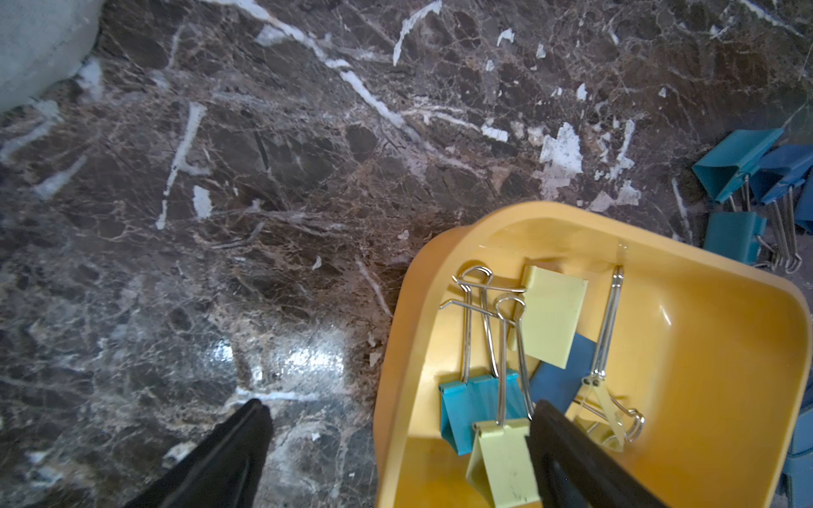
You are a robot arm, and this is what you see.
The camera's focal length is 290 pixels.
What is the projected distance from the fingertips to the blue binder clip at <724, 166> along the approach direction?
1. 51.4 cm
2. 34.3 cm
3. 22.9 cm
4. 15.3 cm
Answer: 4.
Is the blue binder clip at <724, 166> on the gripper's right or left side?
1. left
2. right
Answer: 2.
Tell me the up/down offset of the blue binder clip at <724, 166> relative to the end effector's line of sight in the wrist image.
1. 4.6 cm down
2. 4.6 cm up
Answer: 2.
